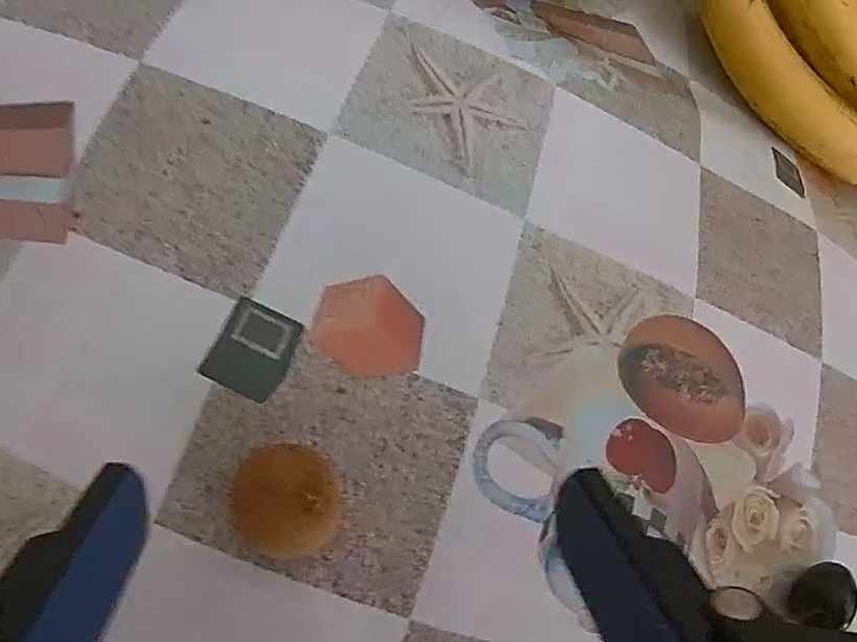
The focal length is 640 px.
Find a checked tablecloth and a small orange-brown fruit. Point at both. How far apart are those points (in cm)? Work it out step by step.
Checked tablecloth: pixel (231, 67), depth ≈ 19.6 cm
Small orange-brown fruit: pixel (285, 498), depth ≈ 13.1 cm
Offset in the image plane ≈ 12.0 cm
Depth offset = 19.6 - 13.1 = 6.5 cm
Distance = √(offset in the image plane² + depth offset²) = √(12.0² + 6.5²) = 13.6 cm
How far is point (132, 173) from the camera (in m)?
0.177
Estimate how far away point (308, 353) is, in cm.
16.7
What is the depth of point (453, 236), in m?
0.188
